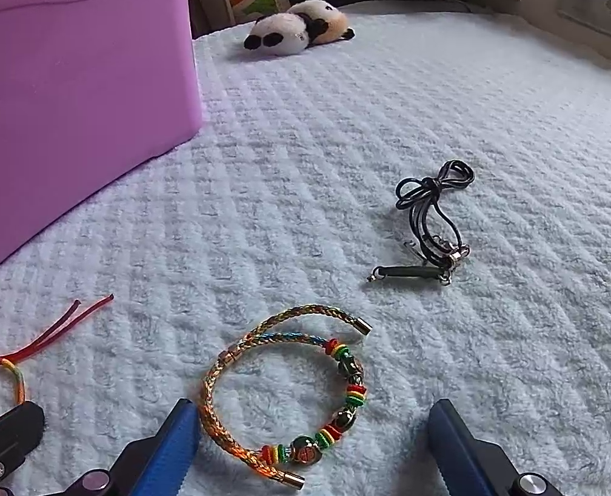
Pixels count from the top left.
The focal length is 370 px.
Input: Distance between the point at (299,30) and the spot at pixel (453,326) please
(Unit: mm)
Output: ~374 mm
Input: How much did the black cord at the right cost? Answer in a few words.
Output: Can't tell from the photo.
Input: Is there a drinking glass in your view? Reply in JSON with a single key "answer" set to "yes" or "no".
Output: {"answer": "no"}
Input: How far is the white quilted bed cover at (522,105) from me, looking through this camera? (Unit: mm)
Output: ~271 mm
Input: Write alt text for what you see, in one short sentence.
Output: A colorful braided bracelet with beads lies between gripper fingers on a pale textured cover, with a black cord, a purple box and soft toys beyond.
